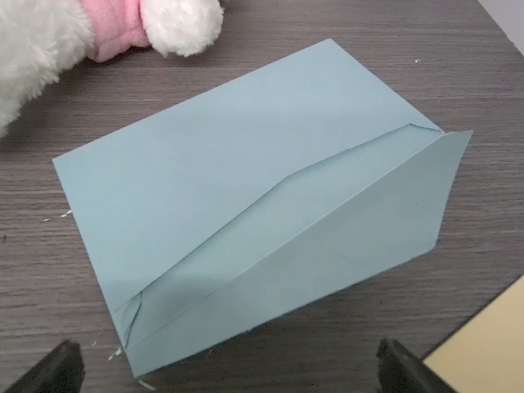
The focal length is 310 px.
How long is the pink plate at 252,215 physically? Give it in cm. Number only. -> not found
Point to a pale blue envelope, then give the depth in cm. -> 217,151, 18.0 centimetres
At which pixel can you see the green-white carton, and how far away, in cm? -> not in view
